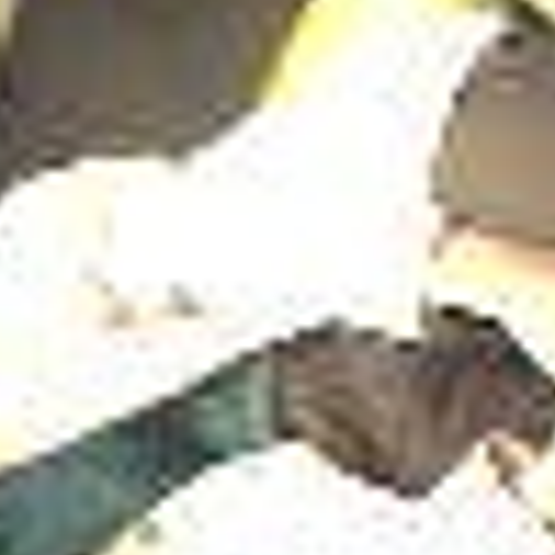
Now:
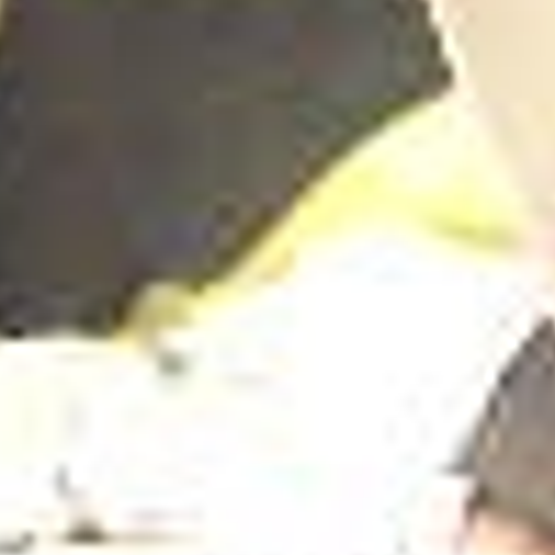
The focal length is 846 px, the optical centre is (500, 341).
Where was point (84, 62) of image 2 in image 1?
[97, 37]
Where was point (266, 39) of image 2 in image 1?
out of view
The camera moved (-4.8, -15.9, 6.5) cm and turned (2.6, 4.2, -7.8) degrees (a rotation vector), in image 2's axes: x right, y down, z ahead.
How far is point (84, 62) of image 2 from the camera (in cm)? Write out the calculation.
In image 1: (97, 37)
Lens distortion: too large to triangulate
Depth by eye ~ 190.9 cm
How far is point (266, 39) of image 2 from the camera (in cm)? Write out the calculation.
In image 1: out of view, so can't triangulate
Depth by eye ~ 146.7 cm
